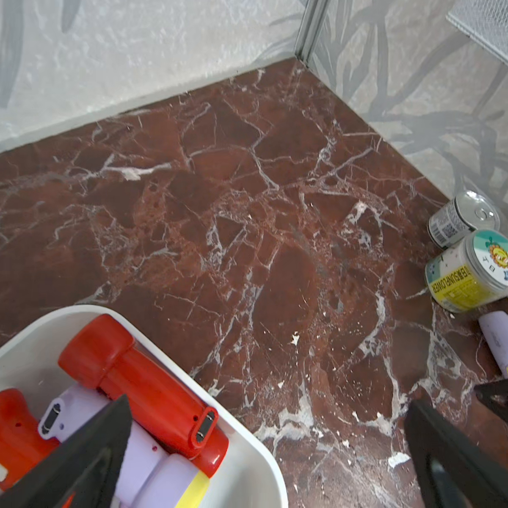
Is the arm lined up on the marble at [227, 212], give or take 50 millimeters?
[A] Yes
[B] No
[B]
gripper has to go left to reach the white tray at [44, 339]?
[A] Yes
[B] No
[A]
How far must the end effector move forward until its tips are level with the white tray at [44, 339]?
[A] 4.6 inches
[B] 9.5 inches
[A]
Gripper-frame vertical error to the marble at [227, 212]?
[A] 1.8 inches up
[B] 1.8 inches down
[B]
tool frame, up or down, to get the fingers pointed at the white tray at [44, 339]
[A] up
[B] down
[B]
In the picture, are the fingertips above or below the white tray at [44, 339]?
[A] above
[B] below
[B]
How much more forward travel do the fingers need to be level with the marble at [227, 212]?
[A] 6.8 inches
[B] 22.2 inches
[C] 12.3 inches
[C]
